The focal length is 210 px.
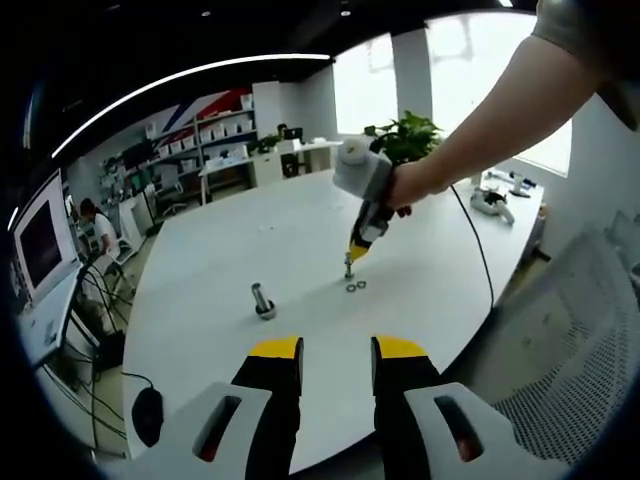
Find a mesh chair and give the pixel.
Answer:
[580, 330]

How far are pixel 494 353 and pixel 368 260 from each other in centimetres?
33.0

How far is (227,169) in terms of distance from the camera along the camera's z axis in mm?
4083

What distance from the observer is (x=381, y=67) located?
2.47 meters

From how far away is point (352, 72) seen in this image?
303.9 cm

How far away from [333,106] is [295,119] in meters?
1.57

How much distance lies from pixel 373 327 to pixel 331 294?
0.11 metres

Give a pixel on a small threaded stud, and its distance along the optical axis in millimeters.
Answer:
(348, 266), 409 millimeters

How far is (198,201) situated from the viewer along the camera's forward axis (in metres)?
3.81

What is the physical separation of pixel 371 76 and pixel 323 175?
2967 mm

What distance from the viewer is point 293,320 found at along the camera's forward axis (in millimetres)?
341

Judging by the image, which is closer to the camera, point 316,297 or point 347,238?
point 316,297

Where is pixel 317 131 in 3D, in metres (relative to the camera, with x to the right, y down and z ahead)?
(-0.414, -2.806, 4.703)

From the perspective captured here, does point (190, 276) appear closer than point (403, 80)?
Yes

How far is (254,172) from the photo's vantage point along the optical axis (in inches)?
109.34

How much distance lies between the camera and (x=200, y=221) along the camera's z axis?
0.79 m

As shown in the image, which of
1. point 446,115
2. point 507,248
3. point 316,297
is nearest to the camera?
point 316,297

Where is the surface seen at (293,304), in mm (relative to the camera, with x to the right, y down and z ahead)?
(-74, 108, 373)

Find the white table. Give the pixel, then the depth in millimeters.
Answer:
(300, 231), 619 millimeters

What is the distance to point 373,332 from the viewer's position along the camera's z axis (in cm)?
31.0
